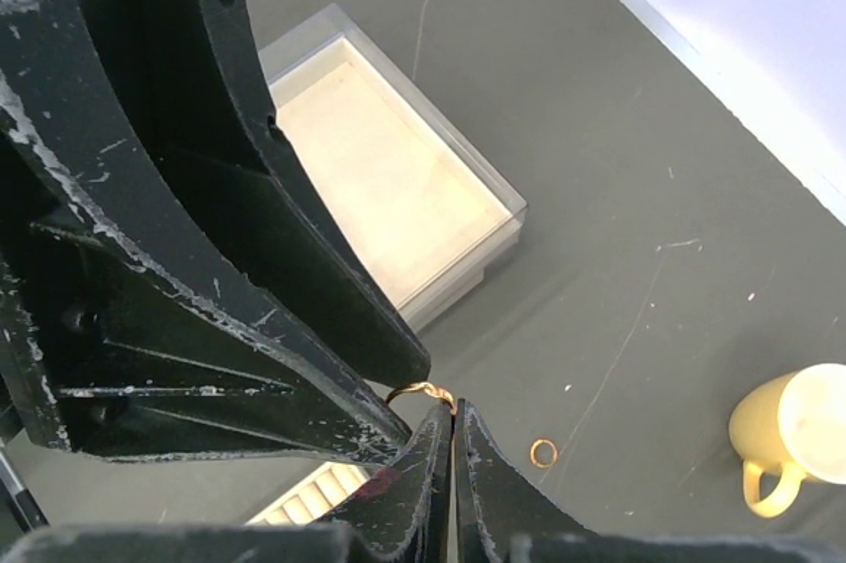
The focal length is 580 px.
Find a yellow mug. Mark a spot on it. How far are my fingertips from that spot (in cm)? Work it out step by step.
Where the fingertips would meet: at (454, 414), depth ≈ 14.9 cm
Yellow mug: at (818, 422), depth ≈ 44.1 cm
Ahead = object depth − fingertip depth = 44.1 − 14.9 = 29.2 cm
Right of the fingertips ≈ 27.5 cm
Down from the fingertips ≈ 4.7 cm
Total distance = √(ahead² + right² + down²) = √(29.2² + 27.5² + 4.7²) = 40.4 cm
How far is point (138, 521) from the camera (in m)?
0.460
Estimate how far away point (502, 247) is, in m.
0.459
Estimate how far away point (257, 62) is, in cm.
13.6
